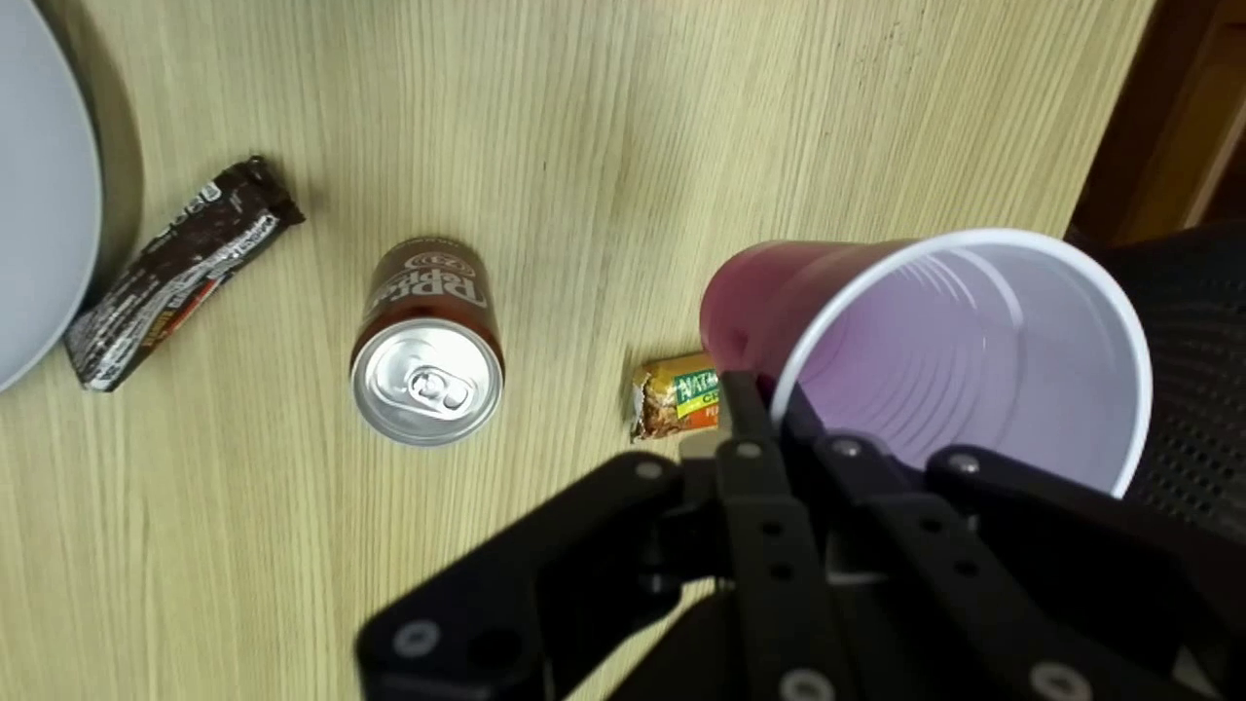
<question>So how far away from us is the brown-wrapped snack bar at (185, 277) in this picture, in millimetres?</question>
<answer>320 mm.</answer>
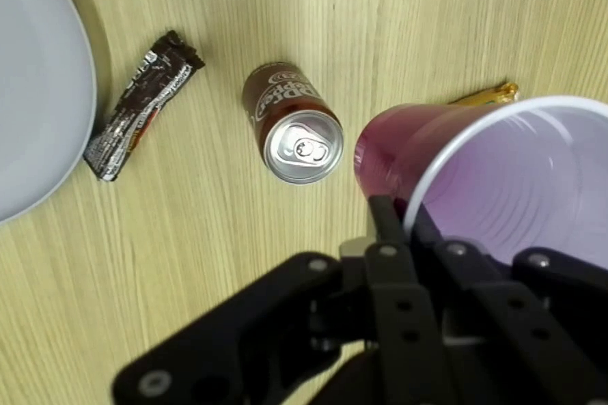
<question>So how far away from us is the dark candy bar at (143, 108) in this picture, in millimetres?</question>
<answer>382 mm.</answer>
